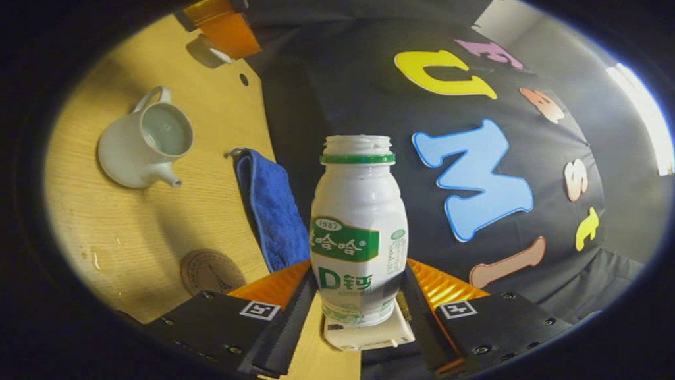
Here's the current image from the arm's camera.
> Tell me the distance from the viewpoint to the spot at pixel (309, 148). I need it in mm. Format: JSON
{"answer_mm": 509}
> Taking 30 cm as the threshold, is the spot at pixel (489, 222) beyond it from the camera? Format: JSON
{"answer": true}
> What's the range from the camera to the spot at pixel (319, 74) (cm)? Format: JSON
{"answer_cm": 51.2}
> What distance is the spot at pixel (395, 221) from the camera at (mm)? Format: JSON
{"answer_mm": 102}
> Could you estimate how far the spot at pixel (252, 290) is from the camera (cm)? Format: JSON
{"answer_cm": 9.3}
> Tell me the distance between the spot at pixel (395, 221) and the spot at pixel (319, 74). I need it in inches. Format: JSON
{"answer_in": 23.6}
